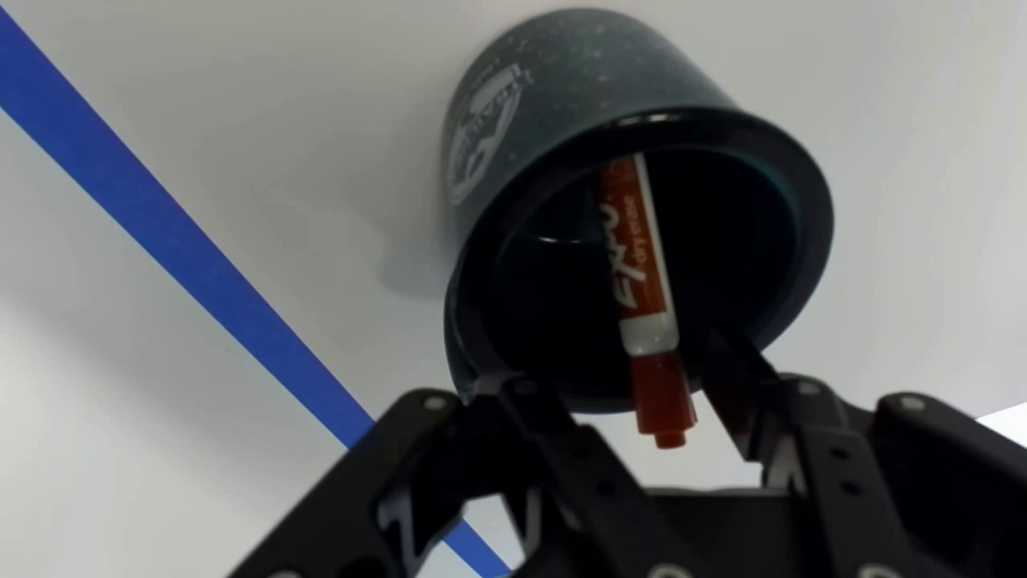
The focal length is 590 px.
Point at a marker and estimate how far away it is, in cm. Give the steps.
Location: (661, 394)
Endpoints: (617, 308), (672, 297)
Size in the image = √((672 − 617)² + (308 − 297)²) = 56 px
True size ≈ 1.6 cm
Depth = focal length × true size / size in the image = 590 × 1.6 / 56 = 16.9 cm
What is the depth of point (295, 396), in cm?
28.9
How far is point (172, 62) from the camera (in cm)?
18.1
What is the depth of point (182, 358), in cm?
26.1
